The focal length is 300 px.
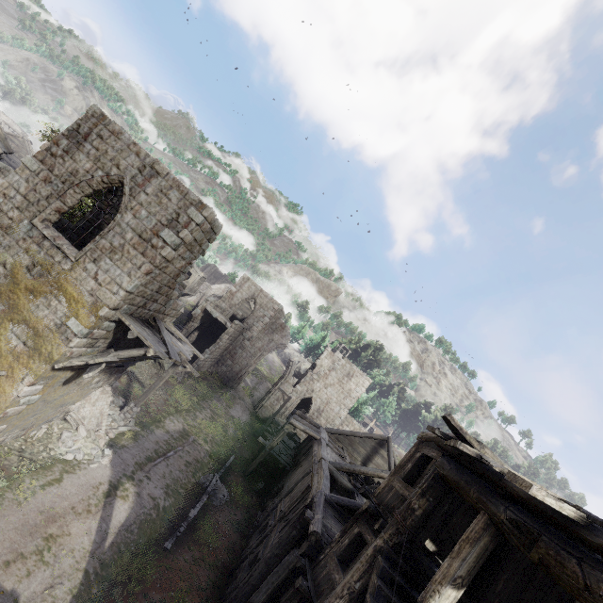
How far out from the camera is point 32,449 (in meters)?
11.6

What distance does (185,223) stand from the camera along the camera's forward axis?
10.7m

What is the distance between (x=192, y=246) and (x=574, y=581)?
1235 cm

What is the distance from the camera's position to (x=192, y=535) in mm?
13758

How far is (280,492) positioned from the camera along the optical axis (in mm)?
17938

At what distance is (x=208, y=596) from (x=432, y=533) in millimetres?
9309

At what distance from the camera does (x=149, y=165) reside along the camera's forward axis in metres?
10.9

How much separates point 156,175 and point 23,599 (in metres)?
12.8

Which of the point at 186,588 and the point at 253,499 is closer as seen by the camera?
the point at 186,588

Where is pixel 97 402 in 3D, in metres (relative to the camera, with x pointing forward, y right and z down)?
(14.29, -9.67, 4.80)

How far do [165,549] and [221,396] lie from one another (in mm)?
17583

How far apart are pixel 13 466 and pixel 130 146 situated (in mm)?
12020

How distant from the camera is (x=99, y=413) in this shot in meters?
14.4

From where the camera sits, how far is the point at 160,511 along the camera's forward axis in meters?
13.4

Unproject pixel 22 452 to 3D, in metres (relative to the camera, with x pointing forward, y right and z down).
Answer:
(11.16, -10.34, 5.60)

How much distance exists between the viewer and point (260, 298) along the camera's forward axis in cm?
3481

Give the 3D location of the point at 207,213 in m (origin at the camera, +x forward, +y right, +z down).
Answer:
(10.77, -3.35, -3.15)

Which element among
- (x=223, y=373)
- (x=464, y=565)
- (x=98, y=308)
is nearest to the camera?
(x=464, y=565)

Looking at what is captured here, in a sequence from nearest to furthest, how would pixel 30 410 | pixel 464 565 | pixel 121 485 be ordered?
pixel 464 565 → pixel 30 410 → pixel 121 485

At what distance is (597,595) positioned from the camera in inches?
136

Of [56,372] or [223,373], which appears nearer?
[56,372]

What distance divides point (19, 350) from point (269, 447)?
16072 mm

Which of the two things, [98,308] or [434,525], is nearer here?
[434,525]
